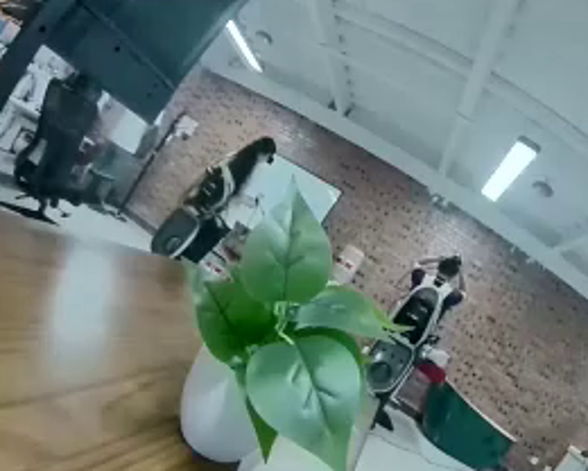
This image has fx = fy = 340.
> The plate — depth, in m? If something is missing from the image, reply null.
null
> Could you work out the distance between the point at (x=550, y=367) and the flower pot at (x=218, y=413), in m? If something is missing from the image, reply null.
4.36 m.
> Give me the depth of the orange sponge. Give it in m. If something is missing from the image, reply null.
null
